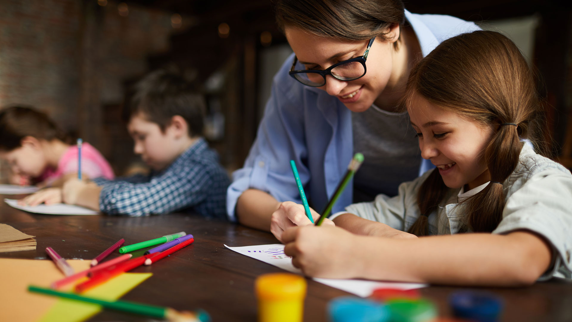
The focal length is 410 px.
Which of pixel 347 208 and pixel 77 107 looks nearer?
pixel 347 208

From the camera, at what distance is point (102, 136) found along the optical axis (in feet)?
16.2

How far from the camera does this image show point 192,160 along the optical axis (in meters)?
1.65

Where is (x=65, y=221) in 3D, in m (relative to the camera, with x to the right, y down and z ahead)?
(-0.63, 0.18, 1.18)

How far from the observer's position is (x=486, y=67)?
2.74ft

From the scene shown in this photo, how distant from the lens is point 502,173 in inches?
31.0

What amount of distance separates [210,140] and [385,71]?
5071 mm

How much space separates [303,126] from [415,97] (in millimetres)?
504

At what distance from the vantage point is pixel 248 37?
512 cm

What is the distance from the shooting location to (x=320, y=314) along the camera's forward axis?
0.51m

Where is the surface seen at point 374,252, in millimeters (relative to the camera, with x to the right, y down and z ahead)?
(134, 138, 618)

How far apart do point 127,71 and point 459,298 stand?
6397 millimetres

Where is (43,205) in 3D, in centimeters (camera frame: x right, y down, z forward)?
(-86, 16, 145)

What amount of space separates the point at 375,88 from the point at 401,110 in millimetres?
121

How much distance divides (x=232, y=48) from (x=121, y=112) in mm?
3416

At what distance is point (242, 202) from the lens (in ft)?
4.01

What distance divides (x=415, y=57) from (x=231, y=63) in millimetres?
4552

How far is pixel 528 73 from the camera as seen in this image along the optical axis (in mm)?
864

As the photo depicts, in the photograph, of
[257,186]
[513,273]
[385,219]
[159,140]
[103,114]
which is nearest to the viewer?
[513,273]

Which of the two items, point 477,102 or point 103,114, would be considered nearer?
point 477,102

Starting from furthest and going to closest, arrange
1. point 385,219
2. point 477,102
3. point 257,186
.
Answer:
point 257,186 → point 385,219 → point 477,102

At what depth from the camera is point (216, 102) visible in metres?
6.15

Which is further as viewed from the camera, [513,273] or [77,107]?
[77,107]
